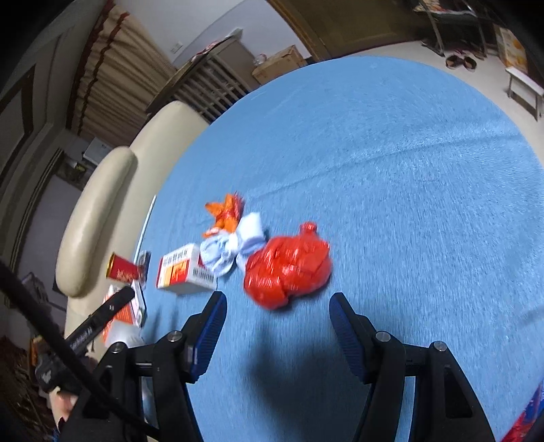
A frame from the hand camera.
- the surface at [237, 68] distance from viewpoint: 140.8 cm
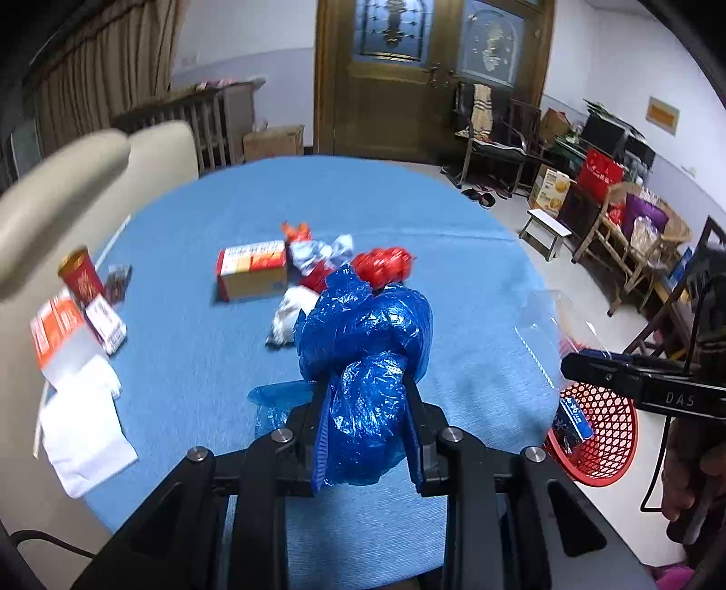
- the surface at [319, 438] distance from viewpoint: 7.9 cm
